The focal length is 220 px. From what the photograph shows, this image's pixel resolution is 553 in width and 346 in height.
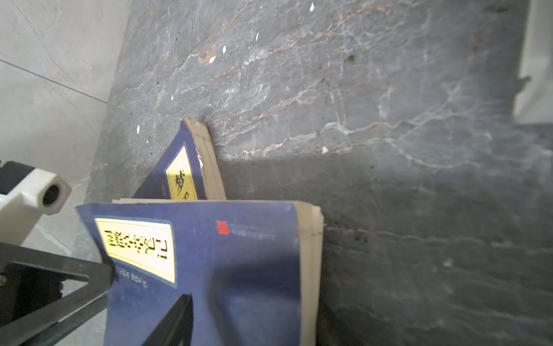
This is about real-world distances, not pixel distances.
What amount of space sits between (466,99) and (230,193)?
11.6 cm

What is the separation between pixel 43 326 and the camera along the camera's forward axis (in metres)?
0.13

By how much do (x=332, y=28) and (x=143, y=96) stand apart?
22.5 centimetres

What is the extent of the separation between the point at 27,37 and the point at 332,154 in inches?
19.24

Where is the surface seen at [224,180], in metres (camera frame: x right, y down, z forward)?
(-0.035, 0.005, 0.146)

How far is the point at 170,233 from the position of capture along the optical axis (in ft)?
0.38

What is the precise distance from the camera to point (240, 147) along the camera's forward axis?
14.3 cm

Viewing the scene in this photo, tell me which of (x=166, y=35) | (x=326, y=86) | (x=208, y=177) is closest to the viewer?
(x=326, y=86)

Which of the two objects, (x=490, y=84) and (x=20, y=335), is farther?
(x=20, y=335)

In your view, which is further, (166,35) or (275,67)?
(166,35)

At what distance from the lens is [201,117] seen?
0.17 meters

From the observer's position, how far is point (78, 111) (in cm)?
35.9

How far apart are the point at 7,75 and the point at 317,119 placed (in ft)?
1.53

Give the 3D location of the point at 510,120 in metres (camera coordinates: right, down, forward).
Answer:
(0.071, -0.015, 0.080)

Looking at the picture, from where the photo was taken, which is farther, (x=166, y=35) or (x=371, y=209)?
(x=166, y=35)

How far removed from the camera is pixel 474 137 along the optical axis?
0.08m

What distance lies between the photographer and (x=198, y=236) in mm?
102

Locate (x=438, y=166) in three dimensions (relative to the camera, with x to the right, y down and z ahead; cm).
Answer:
(5.6, -0.2, 8.7)

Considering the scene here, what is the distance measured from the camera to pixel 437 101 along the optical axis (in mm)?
91

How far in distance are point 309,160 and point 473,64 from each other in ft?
0.21

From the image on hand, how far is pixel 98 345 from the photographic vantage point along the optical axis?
20.4 cm

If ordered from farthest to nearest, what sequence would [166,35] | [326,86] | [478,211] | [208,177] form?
[166,35], [208,177], [326,86], [478,211]

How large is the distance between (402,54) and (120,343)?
9.72 inches
